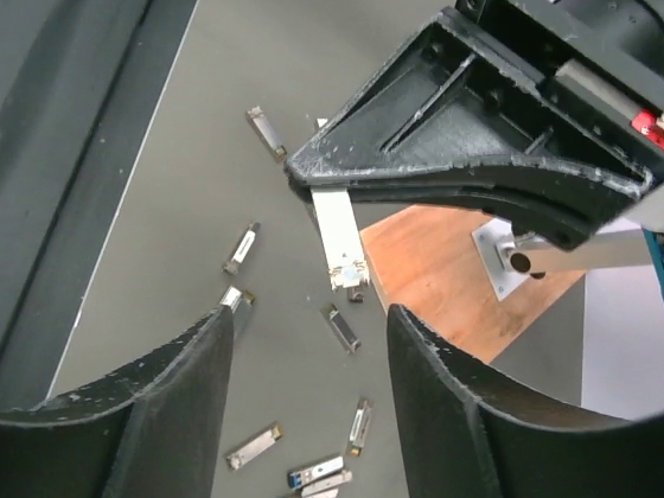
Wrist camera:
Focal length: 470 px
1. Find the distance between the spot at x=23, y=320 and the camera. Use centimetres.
I'd say 33.1 cm.
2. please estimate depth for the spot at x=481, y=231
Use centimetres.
About 61.5 cm.
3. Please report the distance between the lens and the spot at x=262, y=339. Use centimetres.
Its depth is about 42.9 cm.
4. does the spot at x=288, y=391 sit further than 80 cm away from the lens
no
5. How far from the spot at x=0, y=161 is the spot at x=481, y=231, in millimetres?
Best guess: 525 mm.
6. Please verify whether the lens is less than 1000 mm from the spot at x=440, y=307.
yes
